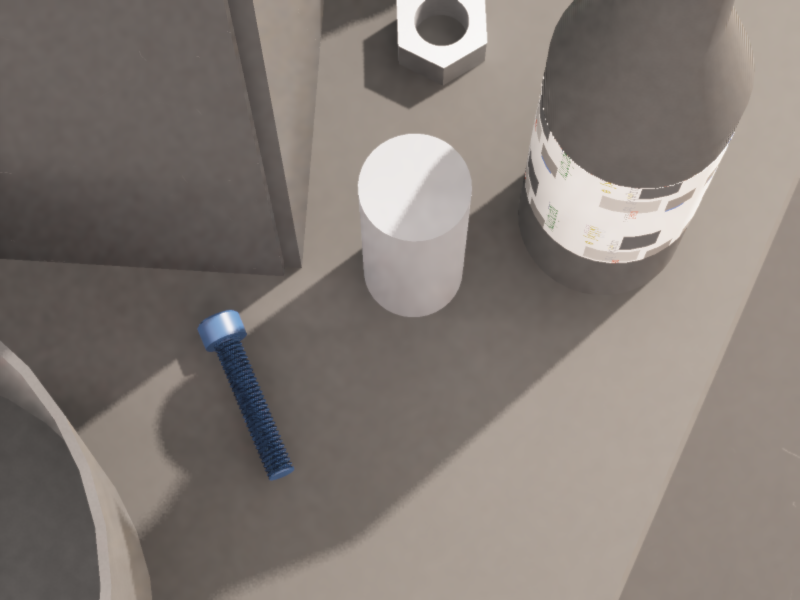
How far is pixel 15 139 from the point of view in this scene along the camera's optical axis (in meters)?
0.528

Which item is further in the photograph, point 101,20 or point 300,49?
point 300,49

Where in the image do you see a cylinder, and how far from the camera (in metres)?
[414, 223], 0.559 metres

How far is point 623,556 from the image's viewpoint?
620 millimetres

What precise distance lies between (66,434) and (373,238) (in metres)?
0.120

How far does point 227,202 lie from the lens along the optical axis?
57.2 cm

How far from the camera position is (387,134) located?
26.09 inches

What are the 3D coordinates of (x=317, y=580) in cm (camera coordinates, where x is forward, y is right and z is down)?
(61.8, -2.8, 9.6)

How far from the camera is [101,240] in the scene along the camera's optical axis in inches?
24.41

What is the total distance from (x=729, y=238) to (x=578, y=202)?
0.359ft

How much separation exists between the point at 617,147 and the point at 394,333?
0.511 feet

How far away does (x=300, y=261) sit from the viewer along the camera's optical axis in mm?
641

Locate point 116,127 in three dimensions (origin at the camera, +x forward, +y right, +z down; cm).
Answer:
(51.3, -8.1, -4.9)

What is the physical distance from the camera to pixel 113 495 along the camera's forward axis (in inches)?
22.76

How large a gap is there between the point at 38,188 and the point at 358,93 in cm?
14.5

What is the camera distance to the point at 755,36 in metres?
0.673

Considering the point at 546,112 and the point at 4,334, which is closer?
the point at 546,112

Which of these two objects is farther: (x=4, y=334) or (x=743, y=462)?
(x=743, y=462)
